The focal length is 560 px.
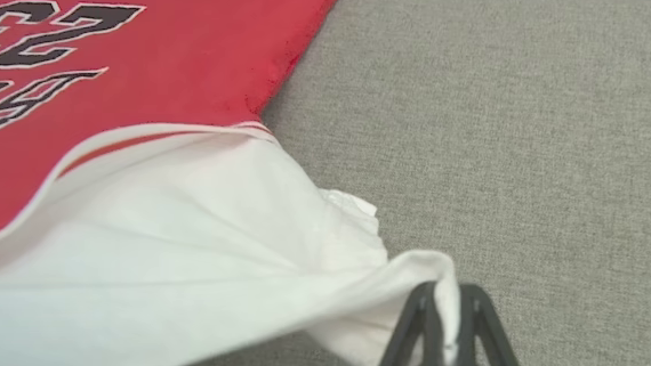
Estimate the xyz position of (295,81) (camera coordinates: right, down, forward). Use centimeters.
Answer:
(-1.4, -5.0, 29.2)

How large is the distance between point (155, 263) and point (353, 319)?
0.06 meters

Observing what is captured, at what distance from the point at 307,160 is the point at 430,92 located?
2.77 inches

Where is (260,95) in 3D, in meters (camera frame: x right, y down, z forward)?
(-0.028, -0.040, 0.274)

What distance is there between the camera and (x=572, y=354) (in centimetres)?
17.9

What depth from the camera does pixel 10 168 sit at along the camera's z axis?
0.25 metres

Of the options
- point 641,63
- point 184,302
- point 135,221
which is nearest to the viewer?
point 184,302

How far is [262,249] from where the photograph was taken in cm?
15.9

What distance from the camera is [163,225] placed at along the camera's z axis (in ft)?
0.56

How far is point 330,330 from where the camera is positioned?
130 mm

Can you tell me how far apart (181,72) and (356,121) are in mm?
88

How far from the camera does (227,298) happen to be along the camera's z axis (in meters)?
0.14

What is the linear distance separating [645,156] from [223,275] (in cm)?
18.8

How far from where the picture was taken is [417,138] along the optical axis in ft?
0.84

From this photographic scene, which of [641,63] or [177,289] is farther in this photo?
[641,63]

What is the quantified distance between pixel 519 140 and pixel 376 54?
95mm

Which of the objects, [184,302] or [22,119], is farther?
[22,119]

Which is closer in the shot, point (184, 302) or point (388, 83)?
point (184, 302)

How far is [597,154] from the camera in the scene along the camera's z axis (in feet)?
0.77

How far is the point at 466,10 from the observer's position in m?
0.33

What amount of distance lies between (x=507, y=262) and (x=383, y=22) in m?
0.17

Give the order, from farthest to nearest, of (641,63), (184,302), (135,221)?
(641,63), (135,221), (184,302)

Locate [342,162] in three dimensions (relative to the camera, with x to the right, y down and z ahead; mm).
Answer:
(8, -9, 251)
